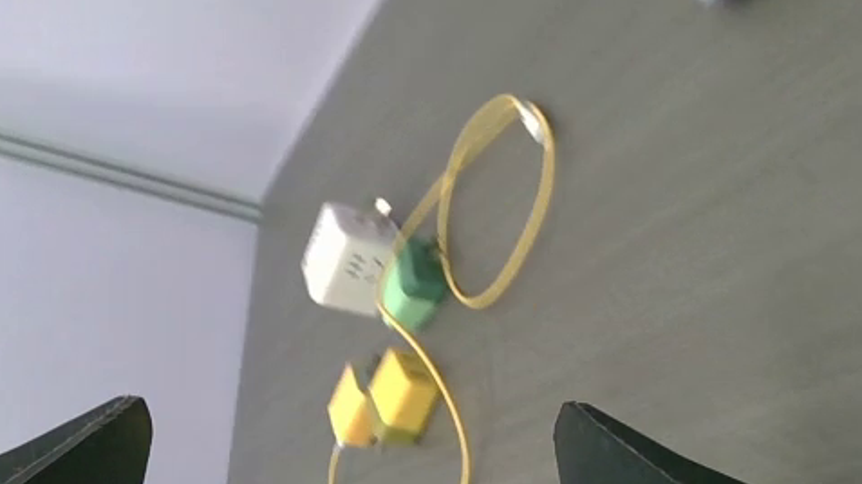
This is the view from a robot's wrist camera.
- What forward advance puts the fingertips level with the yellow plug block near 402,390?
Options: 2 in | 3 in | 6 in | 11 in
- 6 in
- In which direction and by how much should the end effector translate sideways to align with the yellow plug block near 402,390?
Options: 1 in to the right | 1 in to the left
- 1 in to the right
